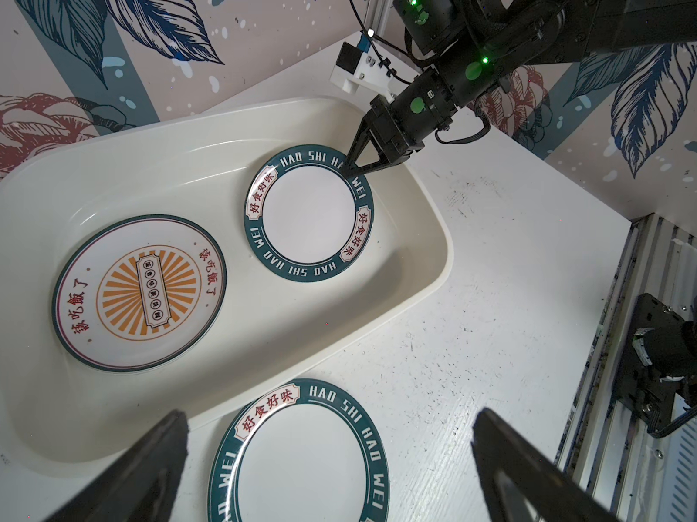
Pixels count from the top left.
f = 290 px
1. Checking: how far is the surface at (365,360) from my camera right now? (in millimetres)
378 mm
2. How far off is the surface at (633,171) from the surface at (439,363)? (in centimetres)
56.2 cm
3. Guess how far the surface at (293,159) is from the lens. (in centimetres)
41.9 cm
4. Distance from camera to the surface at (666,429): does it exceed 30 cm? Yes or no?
yes
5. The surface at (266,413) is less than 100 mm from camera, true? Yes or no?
no
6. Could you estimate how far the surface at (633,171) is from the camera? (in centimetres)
61.0 cm
